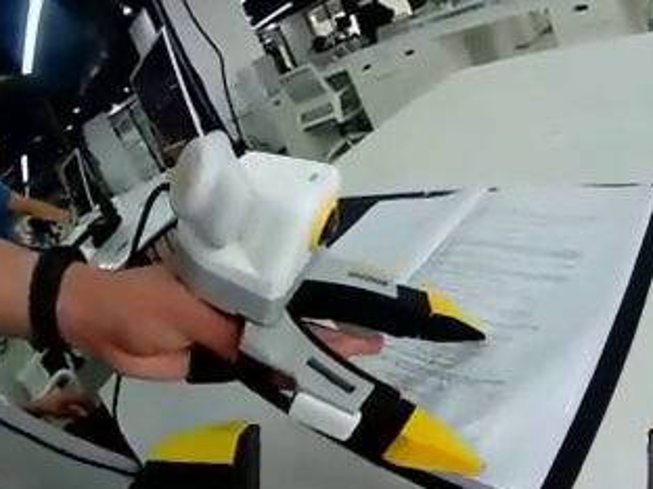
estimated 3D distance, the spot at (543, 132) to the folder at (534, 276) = 32.2cm
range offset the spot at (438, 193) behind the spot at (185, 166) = 34.1cm
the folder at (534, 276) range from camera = 30.6cm
